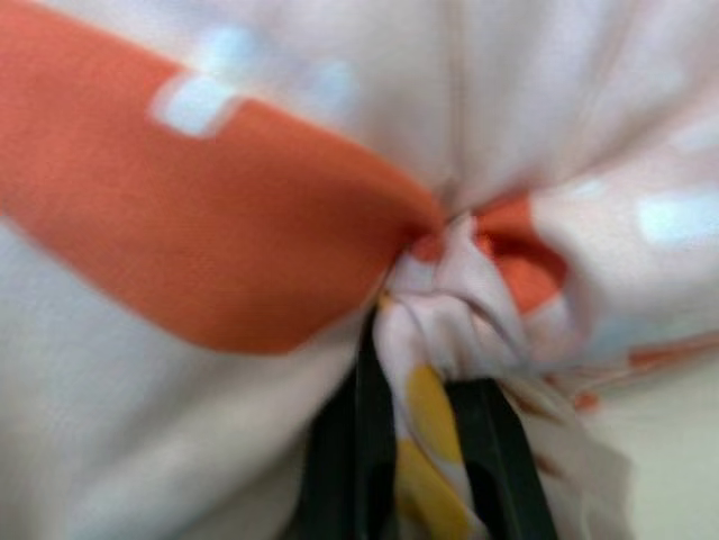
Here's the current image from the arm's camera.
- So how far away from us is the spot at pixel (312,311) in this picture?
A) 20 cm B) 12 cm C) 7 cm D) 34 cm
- C)
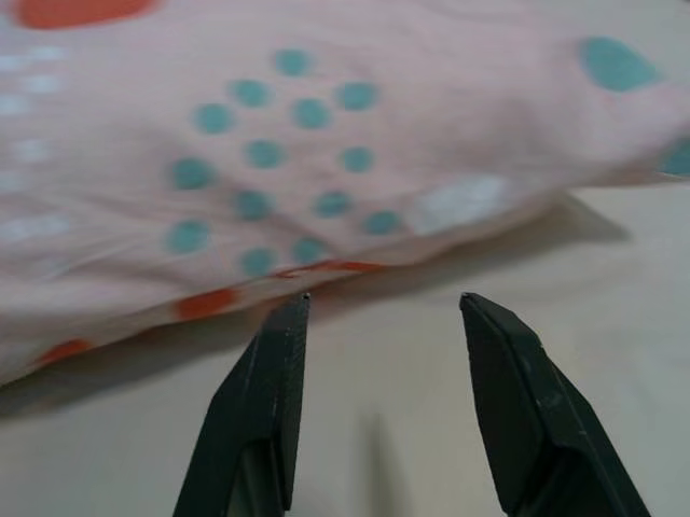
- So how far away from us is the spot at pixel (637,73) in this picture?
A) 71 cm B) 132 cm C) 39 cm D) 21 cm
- D)
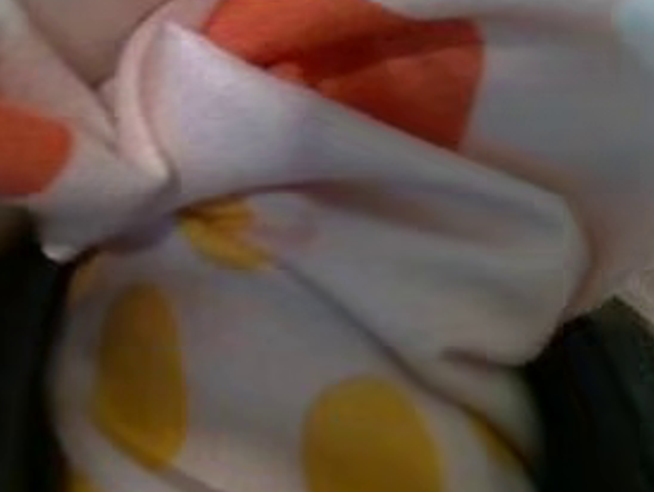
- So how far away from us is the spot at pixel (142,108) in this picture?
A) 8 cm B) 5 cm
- A)
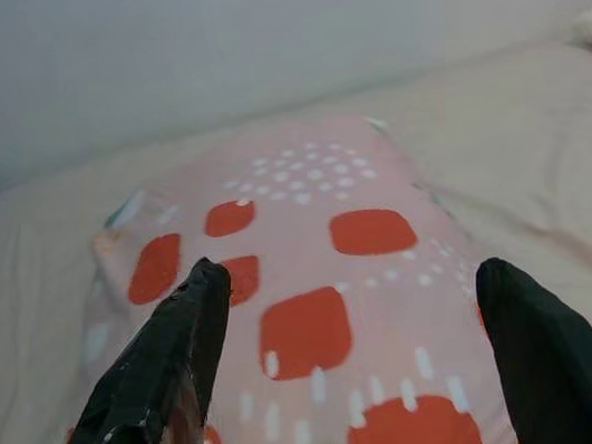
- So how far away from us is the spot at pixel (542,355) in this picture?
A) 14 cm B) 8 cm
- B)
